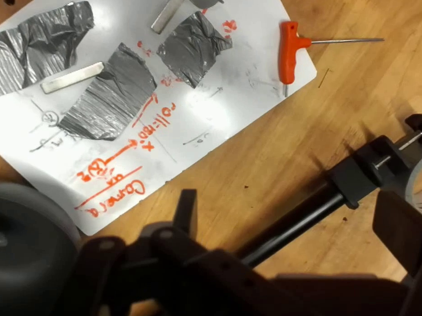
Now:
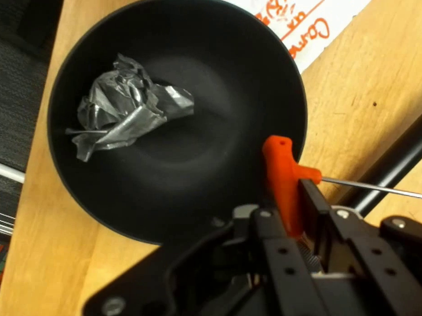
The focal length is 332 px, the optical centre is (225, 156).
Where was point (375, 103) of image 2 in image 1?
hidden
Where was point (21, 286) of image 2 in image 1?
out of view
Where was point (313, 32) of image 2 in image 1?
[130, 189]
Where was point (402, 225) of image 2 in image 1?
on the gripper
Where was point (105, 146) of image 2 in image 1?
out of view
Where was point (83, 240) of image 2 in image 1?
out of view
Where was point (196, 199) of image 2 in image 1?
[9, 304]
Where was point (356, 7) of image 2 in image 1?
[170, 174]
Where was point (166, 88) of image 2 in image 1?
out of view
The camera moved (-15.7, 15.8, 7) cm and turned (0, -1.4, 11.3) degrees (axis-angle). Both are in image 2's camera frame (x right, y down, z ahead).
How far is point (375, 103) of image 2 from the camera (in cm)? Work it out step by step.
In image 1: hidden, so can't triangulate
Depth by eye ≈ 32.7 cm
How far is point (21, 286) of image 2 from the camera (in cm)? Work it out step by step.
In image 1: out of view, so can't triangulate
Depth by eye ≈ 29.9 cm
